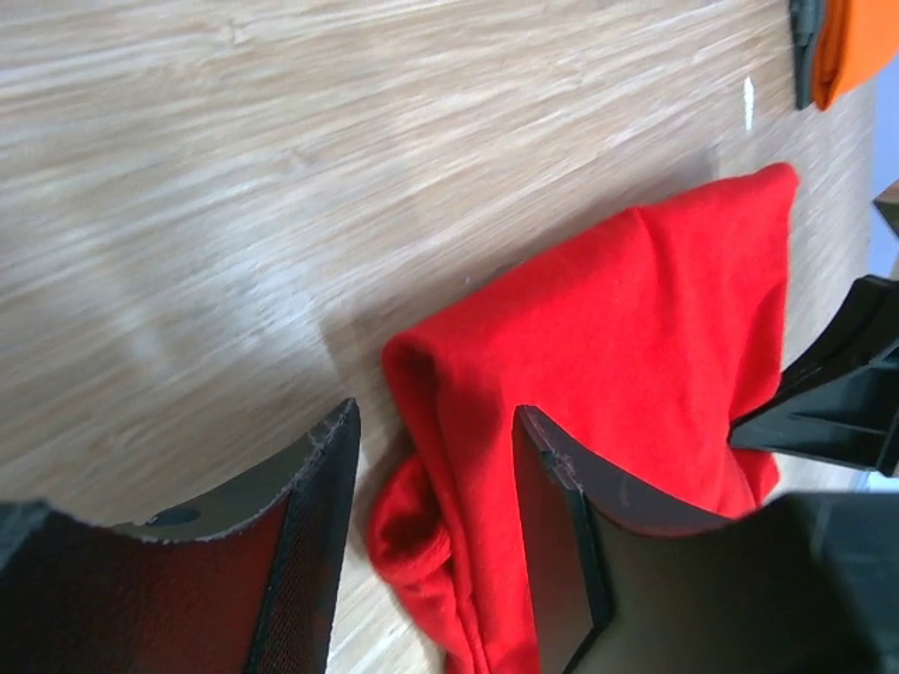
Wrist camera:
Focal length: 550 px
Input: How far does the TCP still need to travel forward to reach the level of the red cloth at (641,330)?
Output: Approx. 0.057 metres.
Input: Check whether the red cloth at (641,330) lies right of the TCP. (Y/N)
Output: Y
